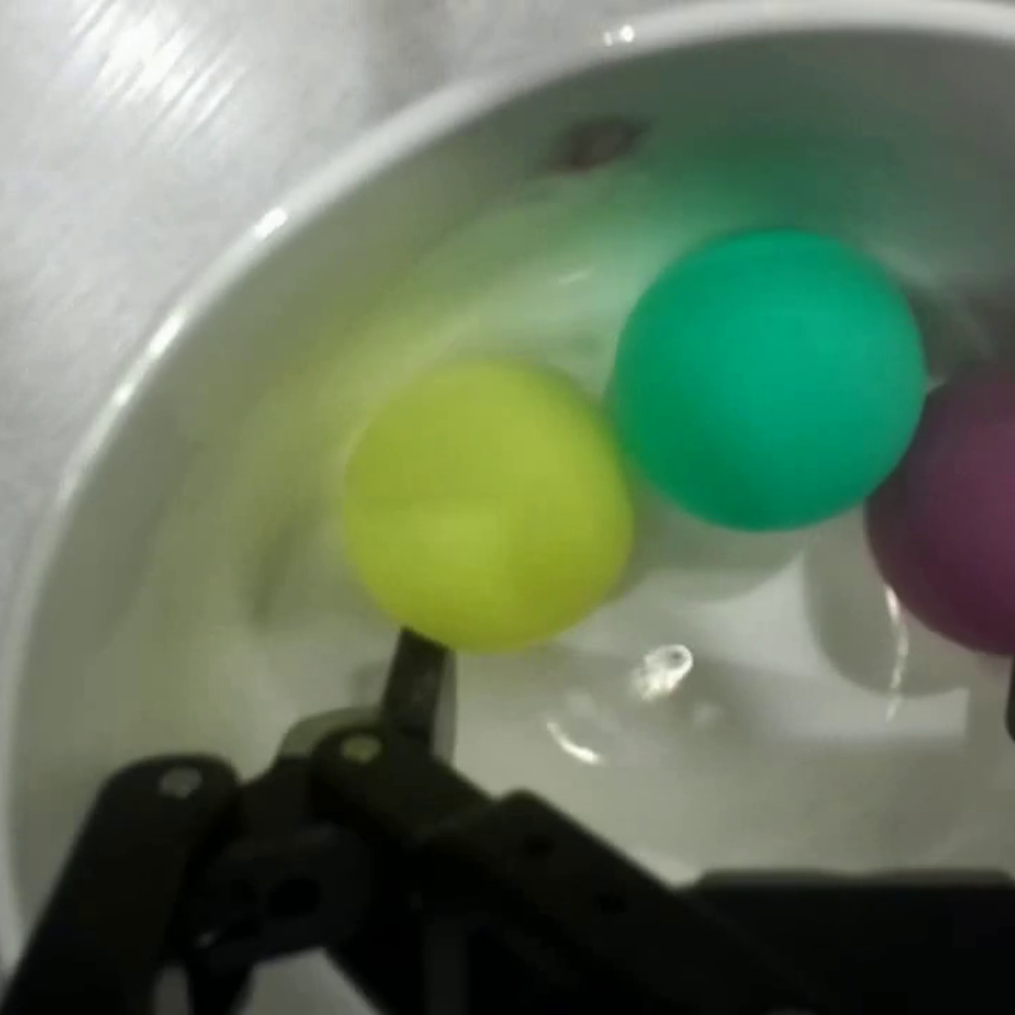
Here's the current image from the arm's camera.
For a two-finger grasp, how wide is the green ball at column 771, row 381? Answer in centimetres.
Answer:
Roughly 4.0 centimetres.
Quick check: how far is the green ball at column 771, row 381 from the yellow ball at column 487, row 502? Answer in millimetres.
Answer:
That's roughly 40 millimetres.
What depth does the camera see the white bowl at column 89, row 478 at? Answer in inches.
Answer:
Looks like 4.2 inches.
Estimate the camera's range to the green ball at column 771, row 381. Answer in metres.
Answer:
The green ball at column 771, row 381 sits about 0.125 metres away.
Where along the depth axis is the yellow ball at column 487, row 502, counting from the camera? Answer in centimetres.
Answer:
Roughly 13.7 centimetres.
